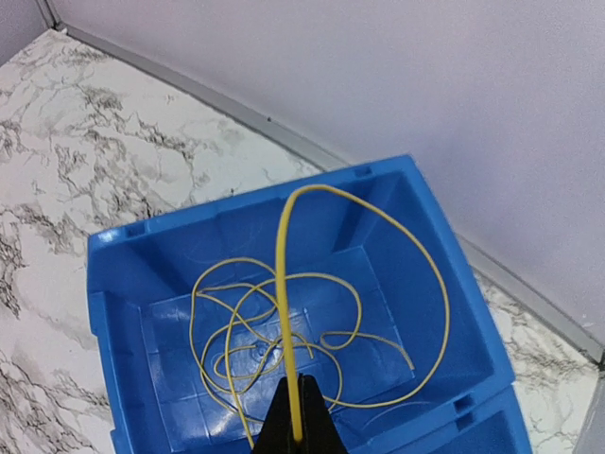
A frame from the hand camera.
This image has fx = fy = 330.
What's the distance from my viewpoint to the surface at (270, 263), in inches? 9.8 inches
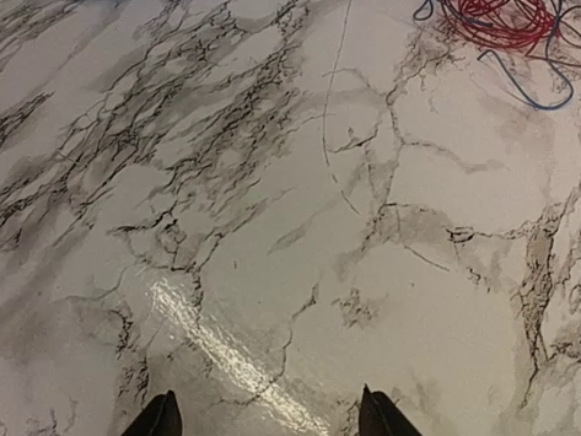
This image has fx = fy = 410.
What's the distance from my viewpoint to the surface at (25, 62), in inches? 10.5 inches
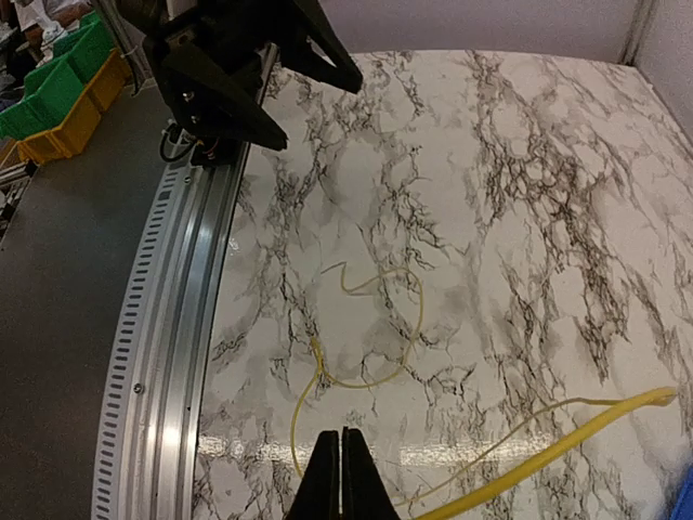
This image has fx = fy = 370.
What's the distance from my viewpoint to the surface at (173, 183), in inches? 18.7 inches
